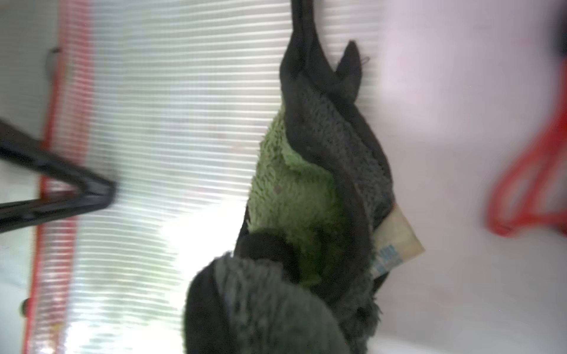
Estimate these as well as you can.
**Question:** How far into the scene is the point at <103, 228>, counting from the camera in millimeters? Format: JSON
**Answer:** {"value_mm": 129}

**Question:** I'd like the distance from the camera to the point at <349, 34>. (Unit: millimeters) Format: JSON
**Answer:** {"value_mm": 89}

**Question:** How far away does the point at <175, 217> sit from the point where this was shot in millimeters? Format: JSON
**Answer:** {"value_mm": 117}

**Question:** Report the depth value at the point at <332, 46>. (Unit: millimeters) Format: JSON
**Answer:** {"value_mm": 92}

